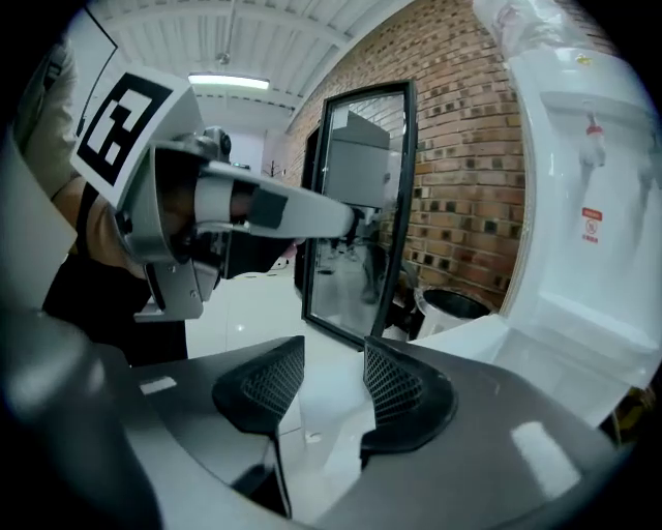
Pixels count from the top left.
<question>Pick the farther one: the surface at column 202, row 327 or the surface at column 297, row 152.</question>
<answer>The surface at column 297, row 152</answer>
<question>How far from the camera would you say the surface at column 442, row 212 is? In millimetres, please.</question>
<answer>558 mm</answer>
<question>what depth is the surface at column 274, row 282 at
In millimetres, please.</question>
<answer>1205 mm</answer>
